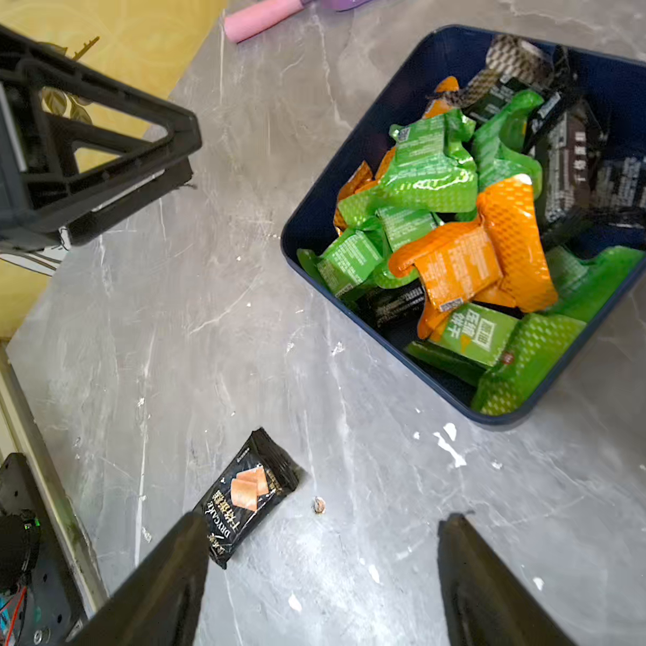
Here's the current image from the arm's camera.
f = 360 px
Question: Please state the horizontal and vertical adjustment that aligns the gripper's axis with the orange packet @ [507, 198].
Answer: right by 10.3 centimeters; up by 5.7 centimeters

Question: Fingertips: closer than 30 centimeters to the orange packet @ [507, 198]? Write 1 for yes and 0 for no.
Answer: 1

